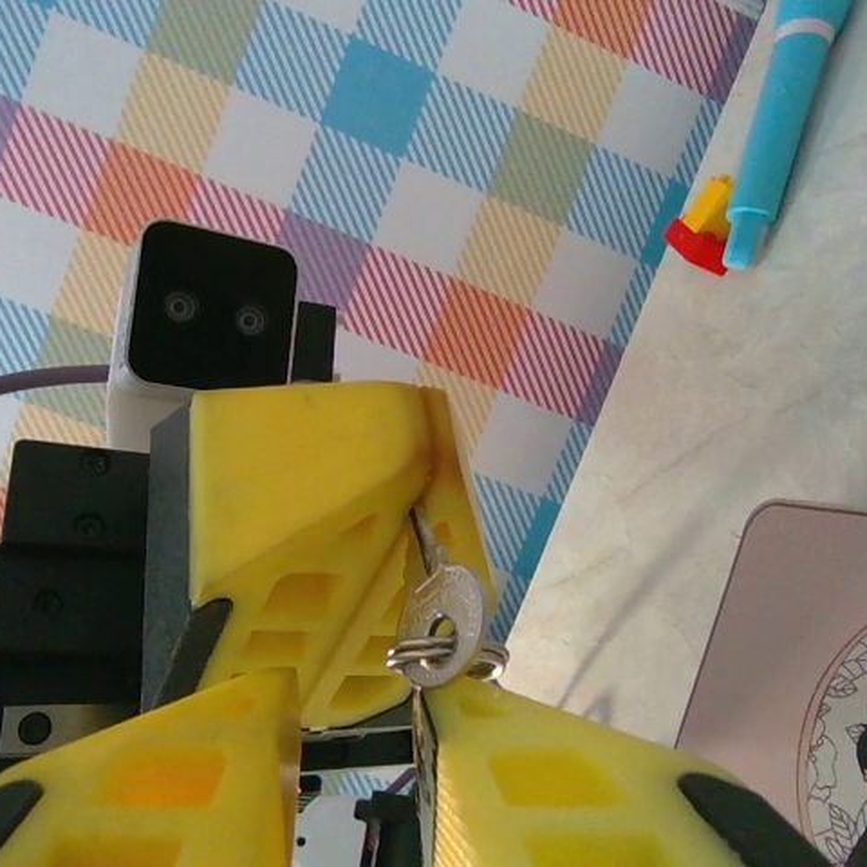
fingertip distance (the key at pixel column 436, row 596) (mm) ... 19
